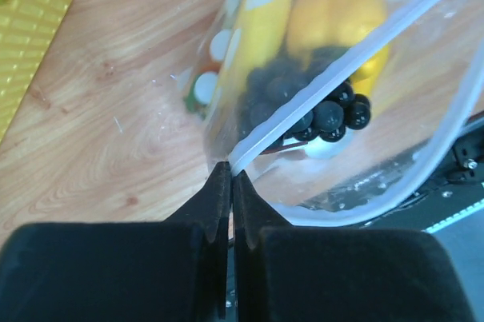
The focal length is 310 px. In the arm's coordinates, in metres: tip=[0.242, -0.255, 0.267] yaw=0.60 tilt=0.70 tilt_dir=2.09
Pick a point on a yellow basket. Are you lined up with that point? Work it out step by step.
Yellow basket: at (21, 1)
Going straight down, the gripper lands at: (222, 113)
Offset right in the picture ≈ -0.166 m
Offset up in the picture ≈ 0.103 m
Picture right, in the arm's axes = (cos(yaw), sin(yaw)) = (cos(0.60), sin(0.60)) = (0.825, 0.565)
Picture up, in the arm's axes = (-sin(yaw), cos(yaw)) = (-0.565, 0.825)
Move = offset right × picture right + offset up × picture up = -0.166 × (0.825, 0.565) + 0.103 × (-0.565, 0.825) = (-0.195, -0.009) m
New position = tip + move = (0.242, -0.255) + (-0.195, -0.009) = (0.047, -0.264) m
Distance to move = √((-0.195)² + (-0.009)²) = 0.195 m
Lined up (within 0.02 m)? 0.195 ≥ 0.02, so no
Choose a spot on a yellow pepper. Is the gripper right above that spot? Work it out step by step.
Yellow pepper: at (338, 5)
Going straight down, the gripper lands at: (222, 113)
Offset right in the picture ≈ 0.074 m
Offset up in the picture ≈ 0.094 m
Picture right, in the arm's axes = (cos(yaw), sin(yaw)) = (cos(0.60), sin(0.60)) = (0.825, 0.565)
Picture up, in the arm's axes = (-sin(yaw), cos(yaw)) = (-0.565, 0.825)
Move = offset right × picture right + offset up × picture up = 0.074 × (0.825, 0.565) + 0.094 × (-0.565, 0.825) = (0.008, 0.119) m
New position = tip + move = (0.242, -0.255) + (0.008, 0.119) = (0.250, -0.136) m
Distance to move = √(0.008² + 0.119²) = 0.119 m
Lined up (within 0.02 m)? 0.119 ≥ 0.02, so no
